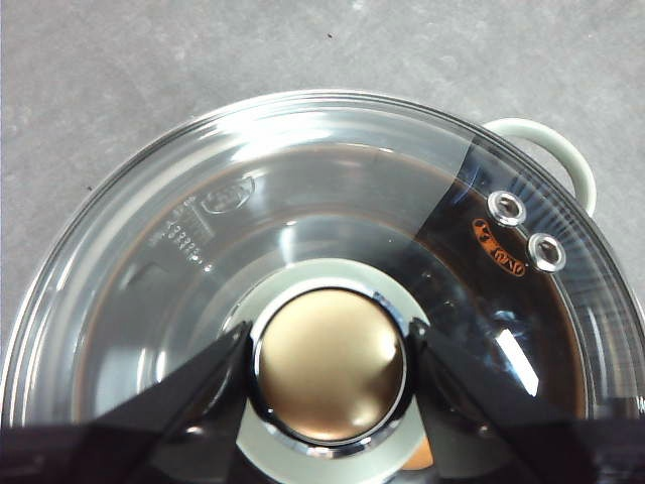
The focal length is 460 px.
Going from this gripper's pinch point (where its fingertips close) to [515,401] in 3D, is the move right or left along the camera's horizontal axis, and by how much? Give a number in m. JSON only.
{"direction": "right", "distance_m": 0.041}

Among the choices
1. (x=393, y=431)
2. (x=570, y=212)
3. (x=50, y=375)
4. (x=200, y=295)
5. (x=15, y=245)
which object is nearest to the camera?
(x=393, y=431)

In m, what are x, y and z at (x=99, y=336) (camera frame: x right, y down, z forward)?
(-0.097, 0.039, 0.194)

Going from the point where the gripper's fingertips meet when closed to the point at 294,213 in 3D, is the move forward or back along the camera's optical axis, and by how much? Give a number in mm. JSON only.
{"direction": "forward", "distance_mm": 94}

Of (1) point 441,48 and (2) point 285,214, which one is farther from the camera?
(1) point 441,48

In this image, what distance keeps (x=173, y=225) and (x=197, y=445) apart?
12.1 centimetres

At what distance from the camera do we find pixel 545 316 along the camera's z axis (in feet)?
0.655

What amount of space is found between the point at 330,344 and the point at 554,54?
1.227 ft

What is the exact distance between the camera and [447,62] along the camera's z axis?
391 mm

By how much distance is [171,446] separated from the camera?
9.6 centimetres

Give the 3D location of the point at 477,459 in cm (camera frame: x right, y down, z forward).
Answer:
(3.4, 5.0, 10.7)

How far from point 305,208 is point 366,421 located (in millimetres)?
118

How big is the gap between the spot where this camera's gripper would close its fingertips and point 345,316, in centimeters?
1.1

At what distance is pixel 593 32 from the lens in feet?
1.326

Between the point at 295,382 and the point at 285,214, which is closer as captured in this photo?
the point at 295,382

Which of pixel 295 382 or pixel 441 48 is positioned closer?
pixel 295 382

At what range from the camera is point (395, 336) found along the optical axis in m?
0.141

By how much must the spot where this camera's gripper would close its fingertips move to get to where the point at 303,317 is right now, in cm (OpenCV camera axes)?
(-0.8, -0.4, 1.0)

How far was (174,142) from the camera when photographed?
0.208m

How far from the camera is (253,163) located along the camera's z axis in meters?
0.215

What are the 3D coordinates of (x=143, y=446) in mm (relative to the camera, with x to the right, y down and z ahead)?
(-35, 39, 87)

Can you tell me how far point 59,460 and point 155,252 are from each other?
5.36 inches

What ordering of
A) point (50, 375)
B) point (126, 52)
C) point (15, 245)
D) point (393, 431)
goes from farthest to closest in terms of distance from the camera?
point (126, 52) → point (15, 245) → point (50, 375) → point (393, 431)

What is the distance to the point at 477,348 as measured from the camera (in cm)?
21.2

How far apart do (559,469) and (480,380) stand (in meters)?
0.027

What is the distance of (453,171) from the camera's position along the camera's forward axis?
21.2 cm
